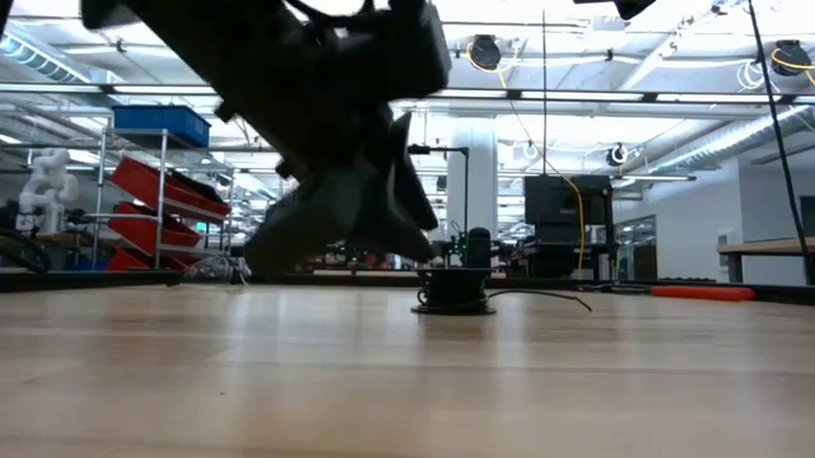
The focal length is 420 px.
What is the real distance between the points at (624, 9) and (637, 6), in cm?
2.7
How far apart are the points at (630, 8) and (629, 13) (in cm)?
0.6
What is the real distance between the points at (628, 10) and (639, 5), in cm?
1.6
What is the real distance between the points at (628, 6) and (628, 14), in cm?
1.4
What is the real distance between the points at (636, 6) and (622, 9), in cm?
2.6
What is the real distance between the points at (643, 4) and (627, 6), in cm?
3.1
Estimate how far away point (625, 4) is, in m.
0.423
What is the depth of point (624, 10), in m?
0.424
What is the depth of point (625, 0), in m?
0.423
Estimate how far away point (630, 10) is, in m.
0.409
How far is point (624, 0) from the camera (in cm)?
42.3
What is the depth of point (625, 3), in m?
0.423
